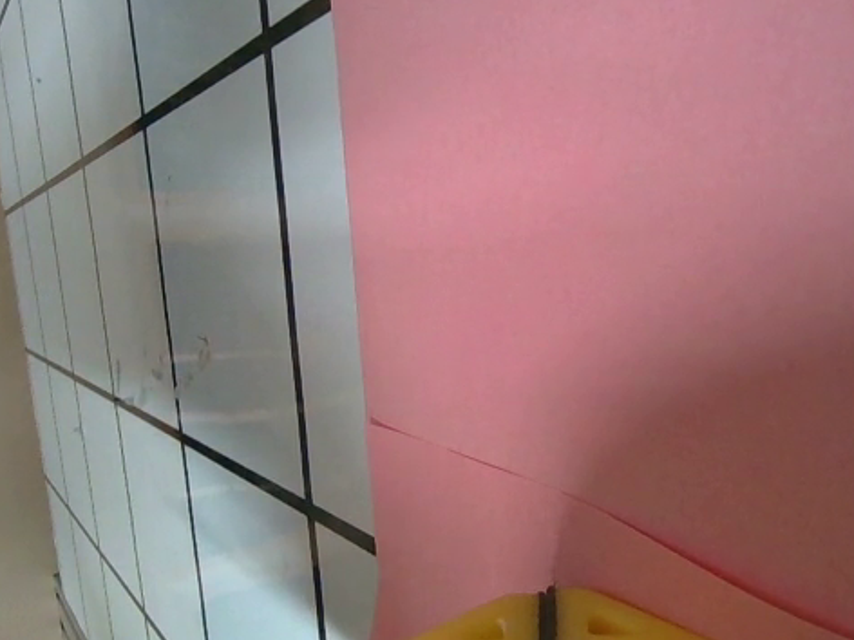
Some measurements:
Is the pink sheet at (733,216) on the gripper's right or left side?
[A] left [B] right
[B]
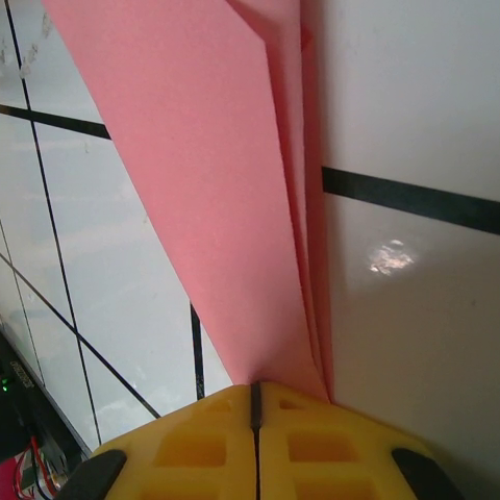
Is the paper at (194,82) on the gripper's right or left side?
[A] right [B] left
[B]
